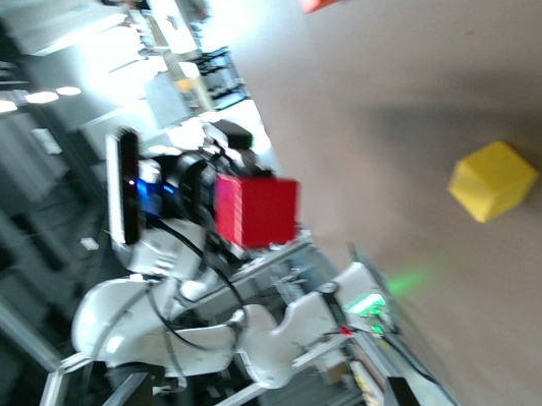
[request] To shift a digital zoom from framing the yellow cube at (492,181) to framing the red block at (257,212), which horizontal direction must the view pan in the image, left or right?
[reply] left
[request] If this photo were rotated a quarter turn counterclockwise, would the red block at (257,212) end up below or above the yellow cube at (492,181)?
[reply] below
